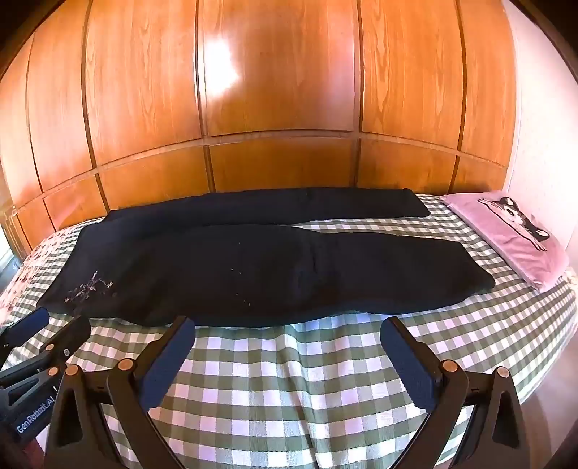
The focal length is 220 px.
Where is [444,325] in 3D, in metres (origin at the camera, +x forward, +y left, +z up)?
(0.211, -0.190, -0.091)

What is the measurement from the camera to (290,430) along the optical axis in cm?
13.9

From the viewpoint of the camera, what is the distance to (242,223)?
389 millimetres

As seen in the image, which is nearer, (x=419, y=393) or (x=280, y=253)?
(x=419, y=393)

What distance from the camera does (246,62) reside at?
0.37 metres

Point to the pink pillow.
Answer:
(505, 235)

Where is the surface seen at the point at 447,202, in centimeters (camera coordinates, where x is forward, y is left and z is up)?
(46.8, -42.2, 12.7)

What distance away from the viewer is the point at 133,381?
0.179 feet

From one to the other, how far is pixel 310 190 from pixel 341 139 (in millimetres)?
168

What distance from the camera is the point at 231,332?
22.1 cm

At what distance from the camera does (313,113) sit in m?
0.46

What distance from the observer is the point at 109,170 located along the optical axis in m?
0.48

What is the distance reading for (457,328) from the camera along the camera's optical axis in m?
0.20

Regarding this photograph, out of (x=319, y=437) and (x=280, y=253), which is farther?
(x=280, y=253)

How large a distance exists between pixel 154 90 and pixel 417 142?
2.384 feet

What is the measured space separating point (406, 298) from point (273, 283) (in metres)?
0.17

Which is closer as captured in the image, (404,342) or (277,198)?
(404,342)

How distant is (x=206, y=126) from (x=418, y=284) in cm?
55.1
